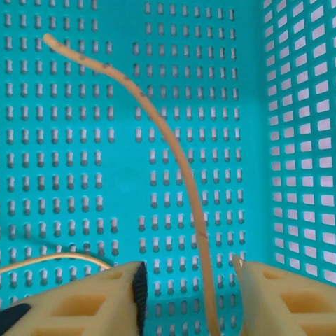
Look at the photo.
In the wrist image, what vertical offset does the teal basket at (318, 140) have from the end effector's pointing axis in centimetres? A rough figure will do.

2 up

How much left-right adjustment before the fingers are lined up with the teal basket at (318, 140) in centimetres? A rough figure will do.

7 to the right

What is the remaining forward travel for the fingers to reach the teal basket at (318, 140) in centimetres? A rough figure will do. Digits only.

8

